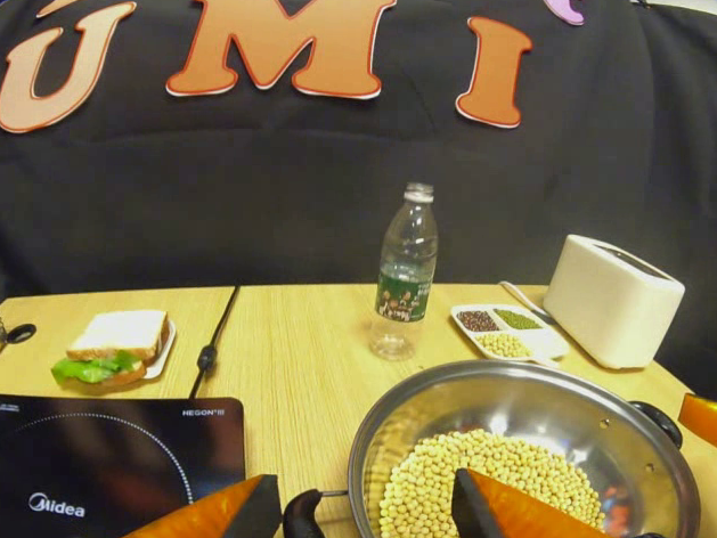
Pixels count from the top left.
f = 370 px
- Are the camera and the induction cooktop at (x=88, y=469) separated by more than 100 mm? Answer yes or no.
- Yes
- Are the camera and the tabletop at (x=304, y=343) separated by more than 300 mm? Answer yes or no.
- Yes
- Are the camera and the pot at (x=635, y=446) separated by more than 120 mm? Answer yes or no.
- Yes
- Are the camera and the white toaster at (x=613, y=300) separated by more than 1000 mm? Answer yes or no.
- No
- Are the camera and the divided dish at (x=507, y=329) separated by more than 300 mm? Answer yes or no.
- Yes
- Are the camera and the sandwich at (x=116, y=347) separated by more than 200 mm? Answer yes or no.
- Yes
